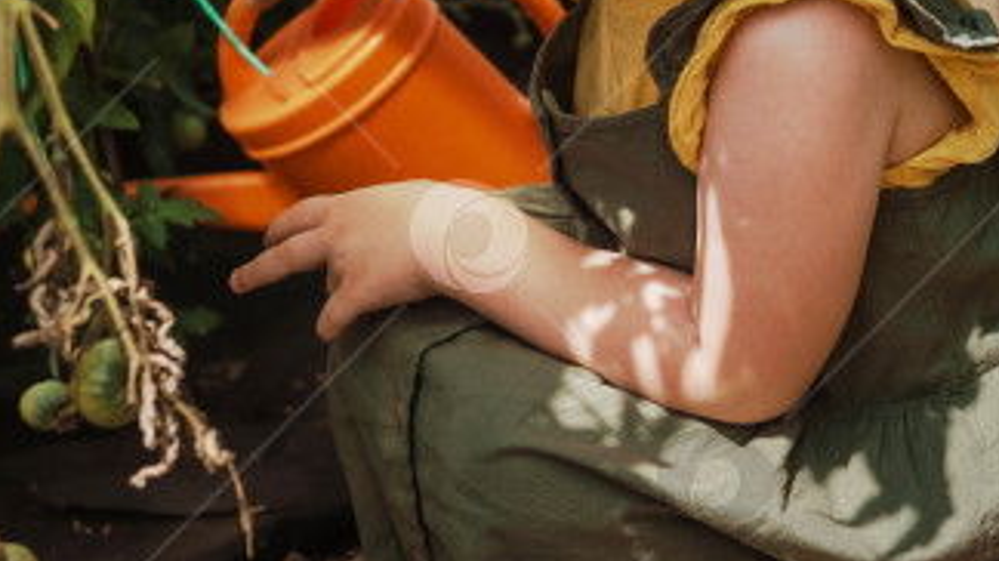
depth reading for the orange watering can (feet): 4.7
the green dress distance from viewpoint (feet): 4.3
